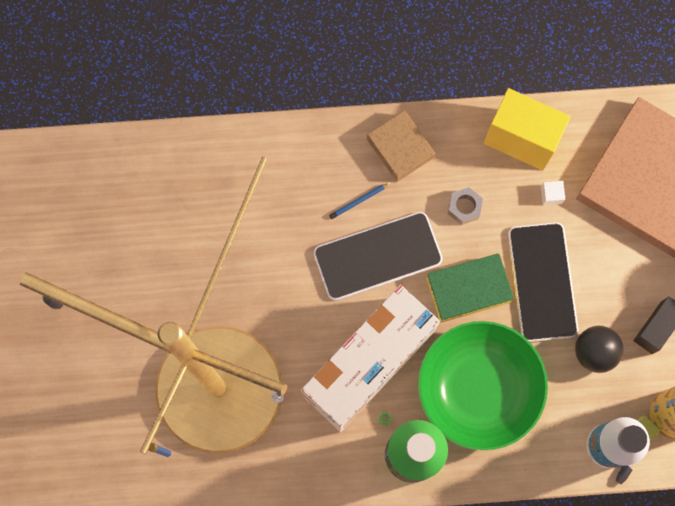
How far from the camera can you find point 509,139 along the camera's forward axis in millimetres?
1581

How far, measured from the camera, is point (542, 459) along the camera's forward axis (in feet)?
5.127

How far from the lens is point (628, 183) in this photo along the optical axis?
5.250 feet

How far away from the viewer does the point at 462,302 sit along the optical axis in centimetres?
157.3

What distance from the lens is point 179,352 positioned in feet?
3.757

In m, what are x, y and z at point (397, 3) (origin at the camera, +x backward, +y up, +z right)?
(-2.625, 0.499, 0.121)

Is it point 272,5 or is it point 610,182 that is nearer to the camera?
point 610,182

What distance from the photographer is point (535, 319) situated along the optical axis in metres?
1.588

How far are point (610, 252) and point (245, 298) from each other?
17.75 inches

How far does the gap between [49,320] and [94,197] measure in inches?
6.36

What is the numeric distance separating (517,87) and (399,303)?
118.6 cm

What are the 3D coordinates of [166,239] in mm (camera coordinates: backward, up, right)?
(-1615, 17, -210)

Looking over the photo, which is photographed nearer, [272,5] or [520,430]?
[520,430]

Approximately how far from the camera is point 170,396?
1.231 meters

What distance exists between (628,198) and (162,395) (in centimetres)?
61.0

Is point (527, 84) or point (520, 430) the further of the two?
point (527, 84)

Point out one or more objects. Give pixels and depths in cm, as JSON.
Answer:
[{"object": "bottle", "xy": [416, 451], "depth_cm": 139.5}]

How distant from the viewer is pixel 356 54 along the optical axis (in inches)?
102.50
